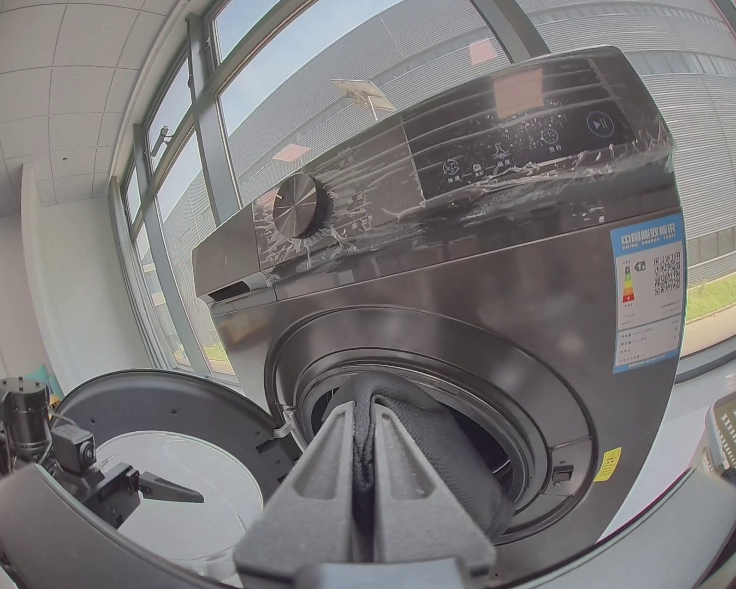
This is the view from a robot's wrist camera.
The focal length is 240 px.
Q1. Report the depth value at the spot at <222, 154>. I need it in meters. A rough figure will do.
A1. 1.12 m

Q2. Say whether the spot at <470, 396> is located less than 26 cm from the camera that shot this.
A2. yes

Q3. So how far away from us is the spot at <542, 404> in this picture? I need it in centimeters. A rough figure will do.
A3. 17 cm

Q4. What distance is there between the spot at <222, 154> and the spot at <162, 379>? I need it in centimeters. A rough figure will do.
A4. 138 cm

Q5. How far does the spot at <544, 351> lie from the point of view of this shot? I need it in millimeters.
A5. 158 mm

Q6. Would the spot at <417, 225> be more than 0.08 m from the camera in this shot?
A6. yes

